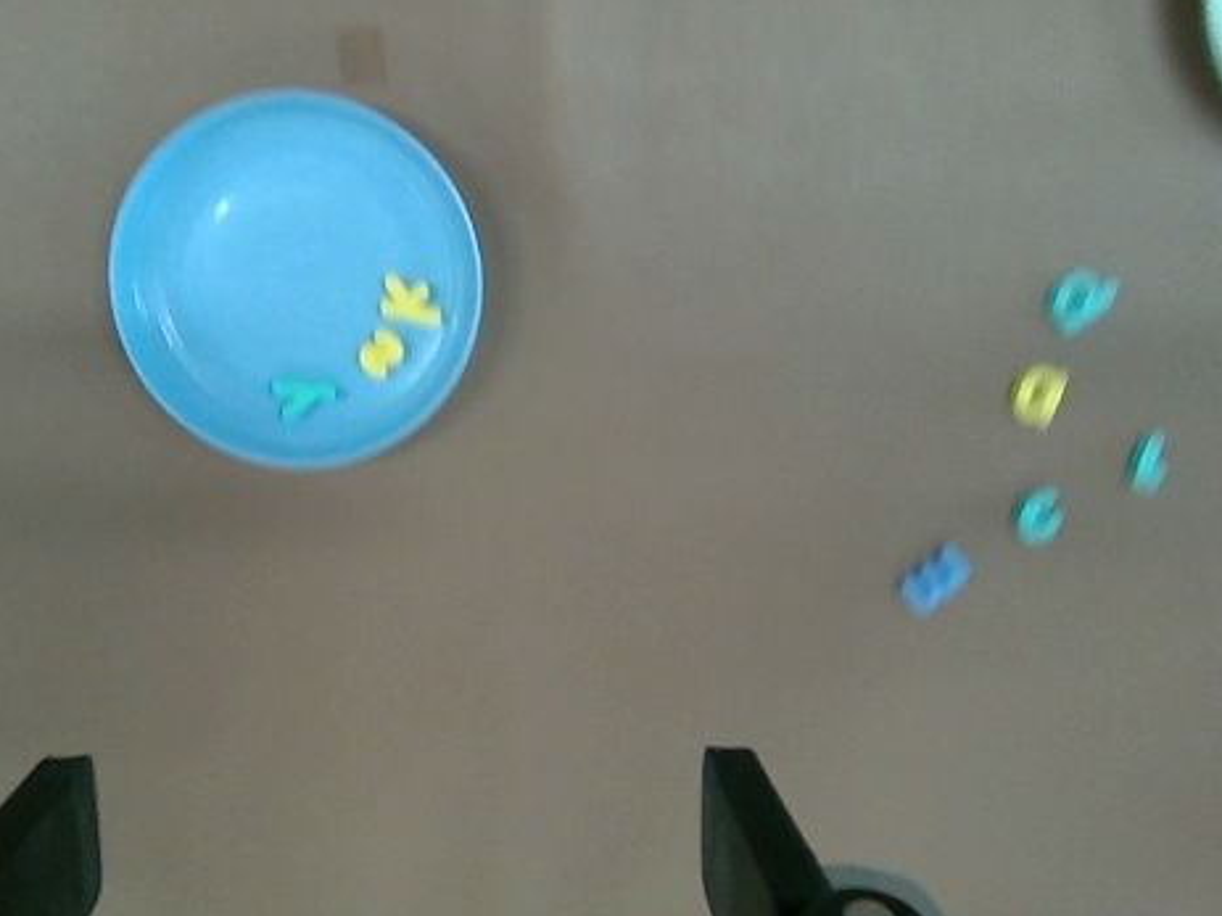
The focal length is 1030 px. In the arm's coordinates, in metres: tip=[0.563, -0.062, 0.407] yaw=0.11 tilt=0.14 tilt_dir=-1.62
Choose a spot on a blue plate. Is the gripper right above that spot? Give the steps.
Blue plate: pixel (296, 275)
Going straight down, the gripper lands at: (466, 334)
Offset right in the picture ≈ -0.092 m
Offset up in the picture ≈ 0.031 m
Picture right, in the arm's axes = (cos(yaw), sin(yaw)) = (cos(0.11), sin(0.11)) = (0.994, 0.110)
Picture up, in the arm's axes = (-sin(yaw), cos(yaw)) = (-0.110, 0.994)
Move = offset right · picture right + offset up · picture up = -0.092 · (0.994, 0.110) + 0.031 · (-0.110, 0.994) = (-0.095, 0.021) m
New position = tip + move = (0.563, -0.062) + (-0.095, 0.021) = (0.468, -0.041) m
Length of the move = √((-0.095)² + 0.021²) = 0.097 m
Lined up (within 0.02 m)? 0.097 ≥ 0.02, so no
